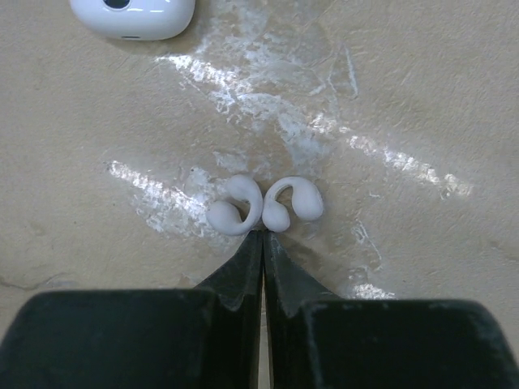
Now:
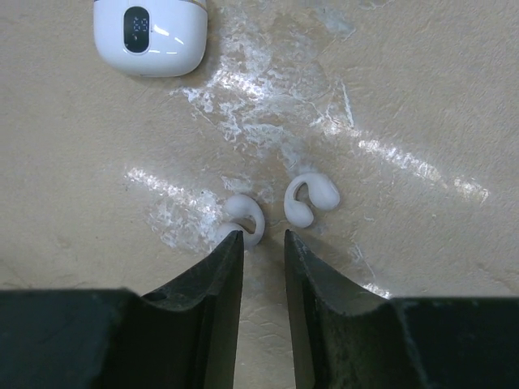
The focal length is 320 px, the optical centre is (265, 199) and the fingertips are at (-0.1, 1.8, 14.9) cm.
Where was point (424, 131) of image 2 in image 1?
[434, 99]
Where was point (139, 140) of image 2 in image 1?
[122, 113]
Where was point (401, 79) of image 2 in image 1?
[409, 42]
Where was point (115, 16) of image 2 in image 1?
out of view
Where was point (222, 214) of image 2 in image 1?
[214, 194]
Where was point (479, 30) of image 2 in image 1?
out of view
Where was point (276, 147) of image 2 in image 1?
[273, 118]
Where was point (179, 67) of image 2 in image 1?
[166, 29]
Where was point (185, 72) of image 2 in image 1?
[172, 35]
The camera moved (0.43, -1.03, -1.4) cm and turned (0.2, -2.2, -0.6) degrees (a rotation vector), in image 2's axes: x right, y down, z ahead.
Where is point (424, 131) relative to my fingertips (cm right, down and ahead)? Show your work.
Same point in image 1: (434, 99)
Lens distortion: small
Without the rotation = (434, 99) rotated by (-0.2, 2.2, 0.6) degrees = (451, 100)
Shift in y = 100 - 131 = -31 px
Pixels from centre = 100 - 199 = -99 px
Depth = (focal length × move down - pixels from centre × move ahead) / shift = (320 × (-1.03) - (-99) × (-1.4)) / (-31) = (-329.6 - 138.6) / (-31) = -468.2 / (-31) = 15.1 cm
Right of the camera = (x - centre x) × depth / focal length = (424 - 265) × 15.1 / 320 = 7.5 cm
Down from the camera = (y - centre y) × depth / focal length = (131 - 199) × 15.1 / 320 = -3.2 cm
Offset = (right, down, depth) - fingertips = (7.5, -3.2, 15.1) - (-0.1, 1.8, 14.9) = (7.6, -5.0, 0.2) cm
If I closed now, would that point be between the fingertips? no
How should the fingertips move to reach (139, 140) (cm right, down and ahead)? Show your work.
Same point in image 1: (122, 113)
Lens distortion: small
Without the rotation = (122, 113) rotated by (-0.2, 2.2, 0.6) degrees = (138, 114)
Shift in y = 114 - 140 = -26 px
Pixels from centre = 114 - 199 = -85 px
Depth = (focal length × move down - pixels from centre × move ahead) / shift = (320 × (-1.03) - (-85) × (-1.4)) / (-26) = (-329.6 - 119) / (-26) = -448.6 / (-26) = 17.3 cm
Right of the camera = (x - centre x) × depth / focal length = (139 - 265) × 17.3 / 320 = -6.8 cm
Down from the camera = (y - centre y) × depth / focal length = (140 - 199) × 17.3 / 320 = -3.2 cm
Offset = (right, down, depth) - fingertips = (-6.8, -3.2, 17.3) - (-0.1, 1.8, 14.9) = (-6.7, -5.0, 2.4) cm
If I closed now, would that point be between the fingertips? no
